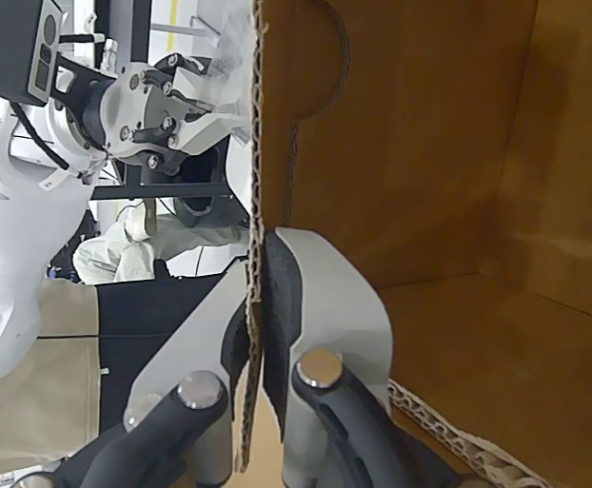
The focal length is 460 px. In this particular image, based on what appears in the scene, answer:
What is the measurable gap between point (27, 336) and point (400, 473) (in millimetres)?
561

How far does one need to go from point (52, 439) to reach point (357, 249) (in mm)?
821

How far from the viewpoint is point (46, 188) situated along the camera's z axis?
1.411 feet

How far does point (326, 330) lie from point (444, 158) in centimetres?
16.1

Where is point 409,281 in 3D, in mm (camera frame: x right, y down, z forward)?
(58, 23, 243)

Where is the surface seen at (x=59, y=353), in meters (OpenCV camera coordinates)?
(-0.446, 0.213, 0.834)

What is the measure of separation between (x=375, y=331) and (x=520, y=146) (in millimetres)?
199

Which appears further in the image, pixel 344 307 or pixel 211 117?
pixel 211 117

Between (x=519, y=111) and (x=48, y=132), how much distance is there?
0.354 meters

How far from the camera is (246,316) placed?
0.347ft

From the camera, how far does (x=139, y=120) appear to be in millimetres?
328

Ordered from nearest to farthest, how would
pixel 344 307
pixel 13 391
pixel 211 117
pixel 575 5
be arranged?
pixel 344 307
pixel 575 5
pixel 211 117
pixel 13 391

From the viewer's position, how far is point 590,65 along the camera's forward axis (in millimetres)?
219

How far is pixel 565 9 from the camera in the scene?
0.220 metres

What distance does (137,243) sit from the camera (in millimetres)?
1345

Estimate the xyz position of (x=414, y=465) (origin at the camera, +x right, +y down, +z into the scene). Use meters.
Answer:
(0.017, 0.034, 0.069)

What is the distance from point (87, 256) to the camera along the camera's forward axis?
4.802 ft

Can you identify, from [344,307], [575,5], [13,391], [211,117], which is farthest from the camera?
[13,391]

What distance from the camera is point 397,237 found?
0.224 metres

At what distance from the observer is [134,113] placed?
0.330 m

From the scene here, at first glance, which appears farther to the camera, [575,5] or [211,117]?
[211,117]

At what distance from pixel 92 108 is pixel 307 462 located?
1.111 ft

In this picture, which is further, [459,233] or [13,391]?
[13,391]
